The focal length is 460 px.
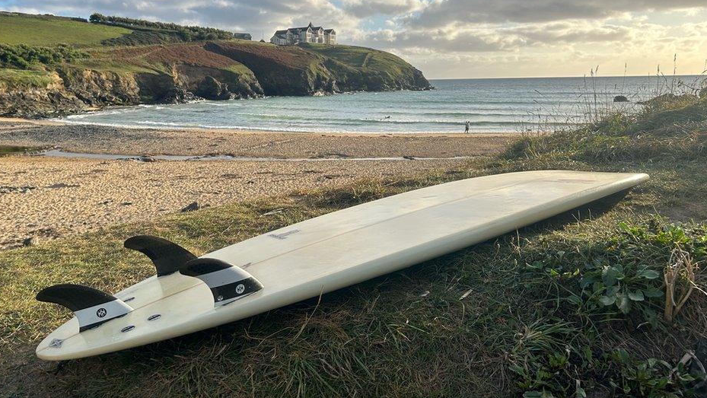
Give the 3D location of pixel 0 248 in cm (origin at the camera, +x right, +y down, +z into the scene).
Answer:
(-367, 51, 474)

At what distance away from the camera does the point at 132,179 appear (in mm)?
9062

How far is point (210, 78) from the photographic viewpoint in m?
49.9

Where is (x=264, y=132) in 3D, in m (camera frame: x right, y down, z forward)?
(-4.08, -3.07, 20.96)

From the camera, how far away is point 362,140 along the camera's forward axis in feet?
55.5

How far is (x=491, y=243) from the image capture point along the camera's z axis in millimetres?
2934

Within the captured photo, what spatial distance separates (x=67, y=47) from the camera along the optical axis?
4368 cm

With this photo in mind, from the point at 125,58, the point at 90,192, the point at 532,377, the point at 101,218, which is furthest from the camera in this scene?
the point at 125,58

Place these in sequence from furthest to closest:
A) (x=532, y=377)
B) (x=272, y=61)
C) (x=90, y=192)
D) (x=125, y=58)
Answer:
(x=272, y=61) → (x=125, y=58) → (x=90, y=192) → (x=532, y=377)

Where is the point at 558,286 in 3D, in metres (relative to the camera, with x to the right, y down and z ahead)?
(1.06, 0.45, 2.37)

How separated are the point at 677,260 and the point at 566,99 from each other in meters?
49.5

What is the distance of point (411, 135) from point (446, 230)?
645 inches

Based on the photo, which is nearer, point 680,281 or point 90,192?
point 680,281

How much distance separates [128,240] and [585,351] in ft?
7.90

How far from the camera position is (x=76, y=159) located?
12.2m

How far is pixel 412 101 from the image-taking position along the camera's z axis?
163 feet

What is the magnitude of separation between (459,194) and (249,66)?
5933 cm

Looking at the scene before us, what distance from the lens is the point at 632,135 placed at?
6.80 meters

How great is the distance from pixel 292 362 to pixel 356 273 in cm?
54

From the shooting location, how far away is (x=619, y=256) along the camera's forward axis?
2418 mm

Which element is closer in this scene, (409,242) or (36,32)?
(409,242)

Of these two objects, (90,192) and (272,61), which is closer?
(90,192)

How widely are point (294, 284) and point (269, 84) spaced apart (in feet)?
196
